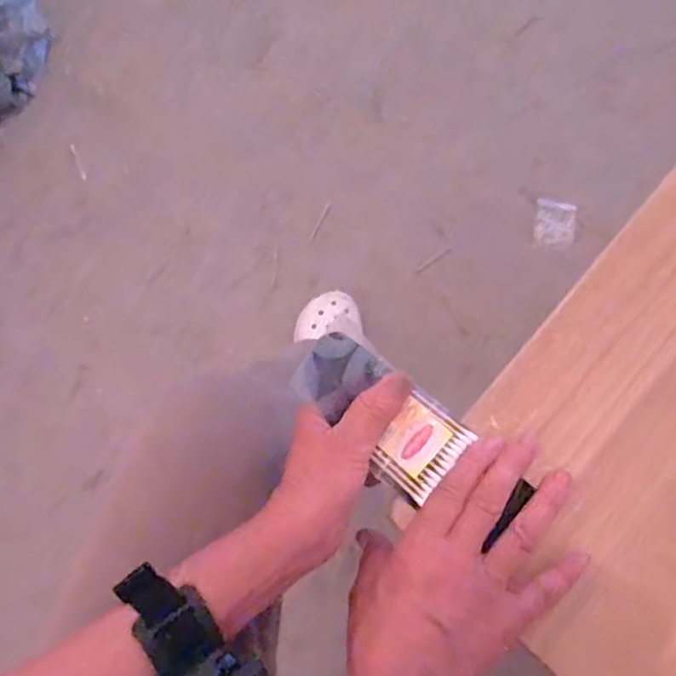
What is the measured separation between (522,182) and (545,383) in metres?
0.72

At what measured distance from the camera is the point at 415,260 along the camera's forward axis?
1.01 meters

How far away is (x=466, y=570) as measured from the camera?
35.8 cm

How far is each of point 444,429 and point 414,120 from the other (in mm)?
837

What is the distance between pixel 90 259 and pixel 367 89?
1.857 feet

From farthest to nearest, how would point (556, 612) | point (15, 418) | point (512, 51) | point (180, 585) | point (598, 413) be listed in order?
point (512, 51), point (15, 418), point (598, 413), point (556, 612), point (180, 585)

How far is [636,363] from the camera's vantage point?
42.5 centimetres

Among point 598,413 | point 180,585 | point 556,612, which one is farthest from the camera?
point 598,413

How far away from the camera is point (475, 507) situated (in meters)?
0.38

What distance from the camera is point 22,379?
93.7cm

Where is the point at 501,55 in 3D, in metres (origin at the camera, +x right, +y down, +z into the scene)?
(0.301, -0.522, 1.138)

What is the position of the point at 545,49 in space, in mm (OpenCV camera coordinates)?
(379, -526, 1124)

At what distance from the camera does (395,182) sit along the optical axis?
106.3cm

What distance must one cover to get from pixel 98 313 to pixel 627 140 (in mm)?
906

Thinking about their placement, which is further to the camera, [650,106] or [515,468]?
[650,106]

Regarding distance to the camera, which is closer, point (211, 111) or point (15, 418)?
point (15, 418)

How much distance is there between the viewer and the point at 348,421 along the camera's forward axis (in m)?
0.39

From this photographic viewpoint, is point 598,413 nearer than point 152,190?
Yes

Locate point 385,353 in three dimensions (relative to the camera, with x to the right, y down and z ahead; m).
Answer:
(0.071, 0.024, 0.919)

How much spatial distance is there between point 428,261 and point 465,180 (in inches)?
6.92

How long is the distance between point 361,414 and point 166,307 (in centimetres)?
64.6

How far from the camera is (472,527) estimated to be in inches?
14.56

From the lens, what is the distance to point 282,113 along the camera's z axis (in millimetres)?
1087
